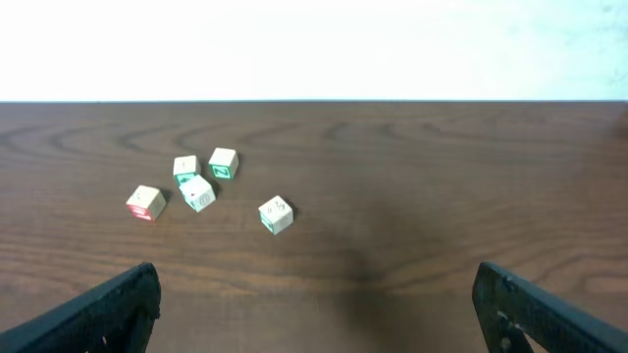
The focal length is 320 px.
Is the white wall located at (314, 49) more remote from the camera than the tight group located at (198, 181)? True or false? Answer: true
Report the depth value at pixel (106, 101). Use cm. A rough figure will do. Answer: around 57 centimetres
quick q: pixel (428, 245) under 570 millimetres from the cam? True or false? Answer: true
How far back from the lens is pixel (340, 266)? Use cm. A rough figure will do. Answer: around 37 centimetres
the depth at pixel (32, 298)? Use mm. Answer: around 346 millimetres
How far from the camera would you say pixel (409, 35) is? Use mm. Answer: around 490 millimetres
